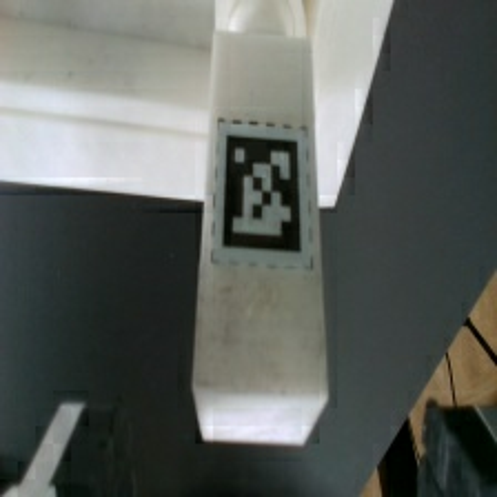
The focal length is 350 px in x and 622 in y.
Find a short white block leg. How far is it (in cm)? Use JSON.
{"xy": [260, 362], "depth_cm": 7.9}
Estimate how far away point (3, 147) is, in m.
0.137
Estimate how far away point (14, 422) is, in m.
0.285
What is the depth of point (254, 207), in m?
0.090
